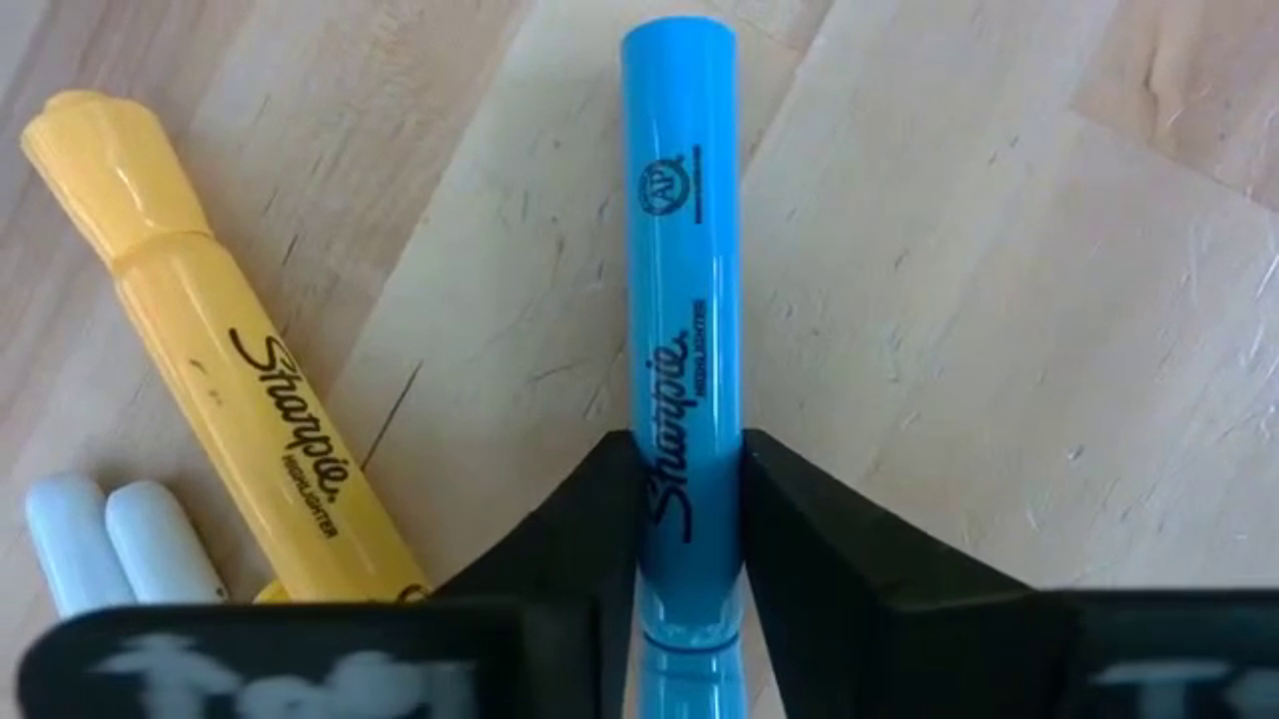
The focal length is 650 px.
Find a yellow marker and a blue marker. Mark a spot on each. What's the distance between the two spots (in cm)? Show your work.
Yellow marker: at (220, 380), depth ≈ 9.6 cm
Blue marker: at (676, 238), depth ≈ 9.1 cm
Offset in the image plane ≈ 7.0 cm
Depth offset = 9.6 - 9.1 = 0.5 cm
Distance = √(offset in the image plane² + depth offset²) = √(7.0² + 0.5²) = 7.0 cm
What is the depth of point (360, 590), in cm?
9.5
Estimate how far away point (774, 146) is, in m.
0.111
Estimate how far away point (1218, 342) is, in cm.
11.0
